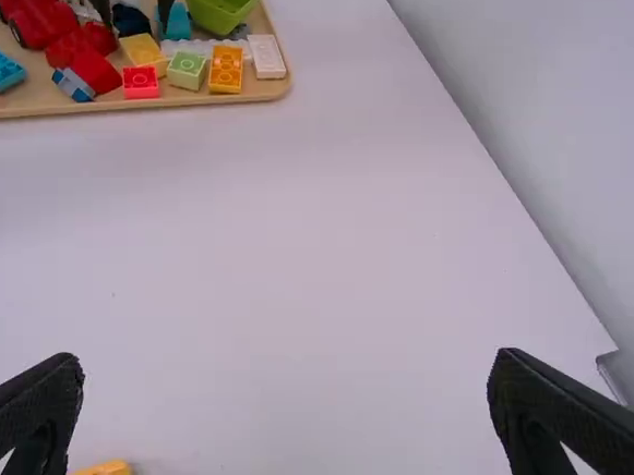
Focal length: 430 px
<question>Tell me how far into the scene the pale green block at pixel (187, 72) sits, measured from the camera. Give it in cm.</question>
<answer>42.8 cm</answer>
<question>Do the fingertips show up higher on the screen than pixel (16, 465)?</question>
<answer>yes</answer>
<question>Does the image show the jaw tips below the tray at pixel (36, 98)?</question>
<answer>yes</answer>
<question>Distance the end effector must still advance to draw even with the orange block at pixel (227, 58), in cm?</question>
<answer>40.8 cm</answer>
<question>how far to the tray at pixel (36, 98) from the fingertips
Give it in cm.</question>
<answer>41.8 cm</answer>
